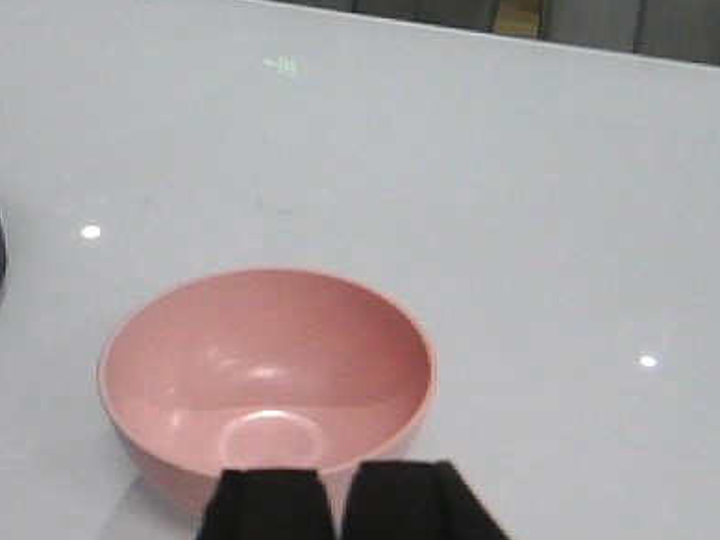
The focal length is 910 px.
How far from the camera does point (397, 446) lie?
0.330 meters

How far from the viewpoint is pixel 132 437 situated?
12.75 inches

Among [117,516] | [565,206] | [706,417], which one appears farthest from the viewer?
[565,206]

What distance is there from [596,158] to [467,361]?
26.2cm

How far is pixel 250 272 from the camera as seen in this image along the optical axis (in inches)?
16.41

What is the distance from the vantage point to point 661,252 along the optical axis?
0.560 m

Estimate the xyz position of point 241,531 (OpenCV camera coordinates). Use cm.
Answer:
(-1.3, 2.8, 9.5)

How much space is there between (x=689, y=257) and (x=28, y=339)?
1.246ft

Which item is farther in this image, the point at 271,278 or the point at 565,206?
the point at 565,206

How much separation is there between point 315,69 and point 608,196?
29.4 centimetres

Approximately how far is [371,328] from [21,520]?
0.165 meters

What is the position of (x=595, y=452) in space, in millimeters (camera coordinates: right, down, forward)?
(105, 82, 414)

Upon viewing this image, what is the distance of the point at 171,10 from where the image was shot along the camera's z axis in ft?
2.957

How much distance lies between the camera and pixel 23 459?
0.391 meters

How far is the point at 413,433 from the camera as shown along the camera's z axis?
0.337m

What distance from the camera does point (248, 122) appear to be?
689 mm

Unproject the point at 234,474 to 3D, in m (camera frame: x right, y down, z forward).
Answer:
(-0.015, 0.025, 0.110)

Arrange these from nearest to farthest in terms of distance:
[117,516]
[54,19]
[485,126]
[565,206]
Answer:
[117,516], [565,206], [485,126], [54,19]

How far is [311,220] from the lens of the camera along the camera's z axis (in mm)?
572

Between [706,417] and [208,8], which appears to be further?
[208,8]

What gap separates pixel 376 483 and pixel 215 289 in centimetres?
31.3

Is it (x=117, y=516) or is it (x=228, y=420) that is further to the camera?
(x=228, y=420)

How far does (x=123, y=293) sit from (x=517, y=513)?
0.244m
